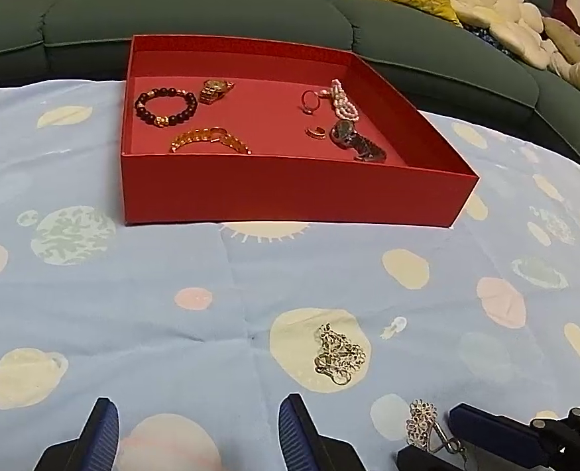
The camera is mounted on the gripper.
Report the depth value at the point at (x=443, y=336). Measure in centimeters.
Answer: 22.6
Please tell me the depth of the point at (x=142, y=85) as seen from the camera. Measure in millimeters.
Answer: 375
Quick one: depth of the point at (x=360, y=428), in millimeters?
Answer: 173
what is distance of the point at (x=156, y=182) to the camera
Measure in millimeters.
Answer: 215
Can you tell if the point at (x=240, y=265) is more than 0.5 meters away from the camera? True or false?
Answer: false
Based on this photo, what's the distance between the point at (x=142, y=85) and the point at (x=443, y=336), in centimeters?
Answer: 34.6
